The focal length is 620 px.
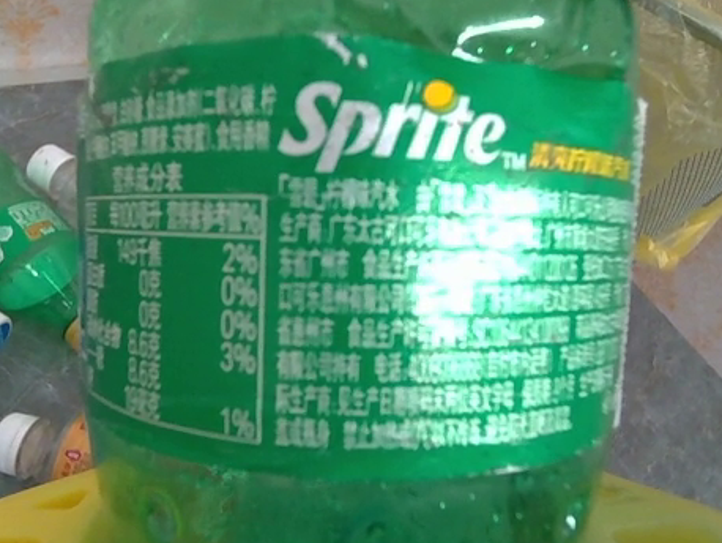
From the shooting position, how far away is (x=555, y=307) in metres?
0.06

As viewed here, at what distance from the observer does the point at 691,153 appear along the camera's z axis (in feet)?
0.98

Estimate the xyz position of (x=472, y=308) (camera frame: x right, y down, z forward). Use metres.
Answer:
(0.010, 0.003, 0.058)

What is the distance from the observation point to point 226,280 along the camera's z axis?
0.06m

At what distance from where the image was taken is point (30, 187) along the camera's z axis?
392mm

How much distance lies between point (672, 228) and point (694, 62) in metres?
0.12

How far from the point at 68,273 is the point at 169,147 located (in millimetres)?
330

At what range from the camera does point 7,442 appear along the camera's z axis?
301mm

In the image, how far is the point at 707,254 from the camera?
637 mm

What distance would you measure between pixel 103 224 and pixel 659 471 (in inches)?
20.53

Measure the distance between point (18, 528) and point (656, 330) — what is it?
2.015ft

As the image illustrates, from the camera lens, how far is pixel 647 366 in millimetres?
558

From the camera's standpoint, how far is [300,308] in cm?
5.5

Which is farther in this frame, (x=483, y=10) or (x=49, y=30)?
(x=49, y=30)

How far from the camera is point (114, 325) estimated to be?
0.203ft

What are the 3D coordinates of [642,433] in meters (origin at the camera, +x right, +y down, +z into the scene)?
(0.224, 0.129, 0.507)

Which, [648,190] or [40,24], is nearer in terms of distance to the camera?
[648,190]

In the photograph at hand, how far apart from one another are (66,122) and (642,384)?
0.53 metres

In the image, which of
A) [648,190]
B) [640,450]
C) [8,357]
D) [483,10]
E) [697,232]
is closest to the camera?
[483,10]

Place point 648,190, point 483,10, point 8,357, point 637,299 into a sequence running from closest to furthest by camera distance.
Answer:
point 483,10, point 648,190, point 8,357, point 637,299

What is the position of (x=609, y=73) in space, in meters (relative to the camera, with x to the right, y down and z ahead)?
(0.026, -0.021, 0.065)

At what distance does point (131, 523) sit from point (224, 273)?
0.03 meters

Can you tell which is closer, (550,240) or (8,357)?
(550,240)
